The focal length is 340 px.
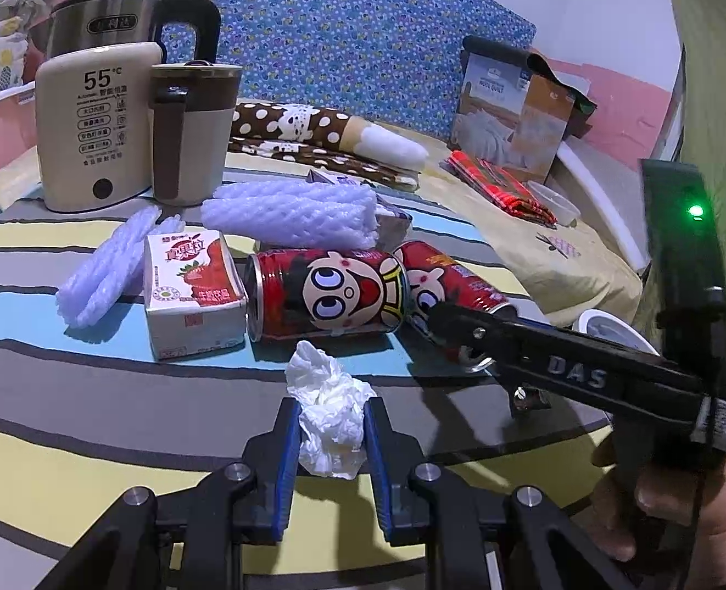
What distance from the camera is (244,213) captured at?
0.19 meters

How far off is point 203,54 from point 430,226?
1.087 ft

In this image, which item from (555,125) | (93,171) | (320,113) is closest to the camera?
(93,171)

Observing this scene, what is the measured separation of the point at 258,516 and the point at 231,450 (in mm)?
76

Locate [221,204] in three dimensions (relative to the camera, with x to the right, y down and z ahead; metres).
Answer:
(-0.087, -0.058, 0.193)

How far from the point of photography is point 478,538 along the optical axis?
5.3 cm

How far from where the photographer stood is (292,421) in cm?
10.1

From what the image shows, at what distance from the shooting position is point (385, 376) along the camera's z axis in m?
0.19

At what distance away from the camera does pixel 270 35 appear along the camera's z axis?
38.99 inches

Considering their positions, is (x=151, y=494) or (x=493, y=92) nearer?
(x=151, y=494)

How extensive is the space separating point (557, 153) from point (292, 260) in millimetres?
1484

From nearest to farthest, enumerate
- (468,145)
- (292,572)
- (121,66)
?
(292,572) < (121,66) < (468,145)

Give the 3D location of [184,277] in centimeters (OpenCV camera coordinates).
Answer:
(-9.3, -1.1, 16.0)

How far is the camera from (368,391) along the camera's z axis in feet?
0.41

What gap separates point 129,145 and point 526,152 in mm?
1321

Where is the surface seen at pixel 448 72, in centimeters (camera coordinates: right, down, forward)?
(40.5, -100.7, 125.3)

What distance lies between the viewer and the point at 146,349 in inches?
6.02

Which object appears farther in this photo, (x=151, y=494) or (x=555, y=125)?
(x=555, y=125)

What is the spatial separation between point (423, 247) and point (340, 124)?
0.57 metres

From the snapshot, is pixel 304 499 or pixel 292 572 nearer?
pixel 292 572

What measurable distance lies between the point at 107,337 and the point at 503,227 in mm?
767

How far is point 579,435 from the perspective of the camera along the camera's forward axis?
195 mm

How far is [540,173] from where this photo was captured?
1.24m
